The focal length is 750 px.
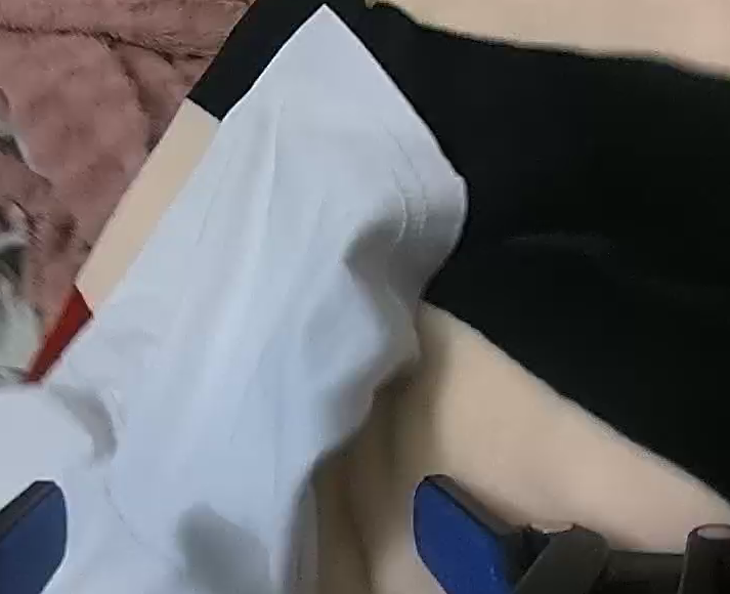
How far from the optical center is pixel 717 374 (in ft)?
0.391

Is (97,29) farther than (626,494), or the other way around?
(97,29)

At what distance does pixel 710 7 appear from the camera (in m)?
0.161

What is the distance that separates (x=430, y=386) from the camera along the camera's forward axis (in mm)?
173

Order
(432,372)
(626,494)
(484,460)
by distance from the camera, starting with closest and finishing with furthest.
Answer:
(626,494) < (484,460) < (432,372)

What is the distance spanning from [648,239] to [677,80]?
4.2cm

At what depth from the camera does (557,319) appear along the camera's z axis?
15.8 cm

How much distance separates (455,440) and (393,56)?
0.538ft

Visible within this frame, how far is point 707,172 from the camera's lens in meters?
0.142

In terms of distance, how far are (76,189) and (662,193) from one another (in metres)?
0.805

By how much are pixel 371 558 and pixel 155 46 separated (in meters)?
0.842

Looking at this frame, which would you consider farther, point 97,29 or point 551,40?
point 97,29

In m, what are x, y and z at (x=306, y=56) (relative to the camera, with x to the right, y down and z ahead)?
(-0.021, -0.096, 0.293)

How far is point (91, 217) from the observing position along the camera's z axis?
85.3 cm

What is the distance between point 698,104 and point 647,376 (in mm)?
63

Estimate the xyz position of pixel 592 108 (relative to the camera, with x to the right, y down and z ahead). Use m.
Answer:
(0.058, -0.047, 0.182)

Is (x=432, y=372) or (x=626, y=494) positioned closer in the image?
(x=626, y=494)

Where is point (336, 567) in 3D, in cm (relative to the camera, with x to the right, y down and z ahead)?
(-0.5, 5.6, 15.0)

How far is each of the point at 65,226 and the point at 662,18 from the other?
925 millimetres

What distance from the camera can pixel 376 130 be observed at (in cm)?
24.2

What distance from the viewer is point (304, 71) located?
0.950ft

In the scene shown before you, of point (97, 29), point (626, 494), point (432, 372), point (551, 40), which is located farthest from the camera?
point (97, 29)

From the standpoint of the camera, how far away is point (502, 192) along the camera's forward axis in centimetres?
19.5
